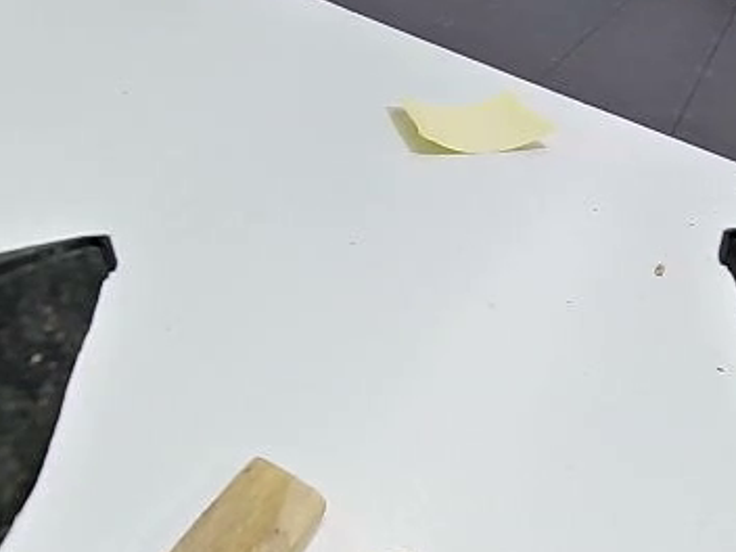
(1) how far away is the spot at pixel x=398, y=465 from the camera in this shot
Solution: 19.1cm.
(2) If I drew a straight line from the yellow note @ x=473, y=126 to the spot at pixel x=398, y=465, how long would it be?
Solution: Looks like 21.9cm.
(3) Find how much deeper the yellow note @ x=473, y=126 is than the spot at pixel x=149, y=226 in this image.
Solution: Something like 9.4cm.
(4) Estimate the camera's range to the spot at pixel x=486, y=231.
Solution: I'd estimate 28.1cm.
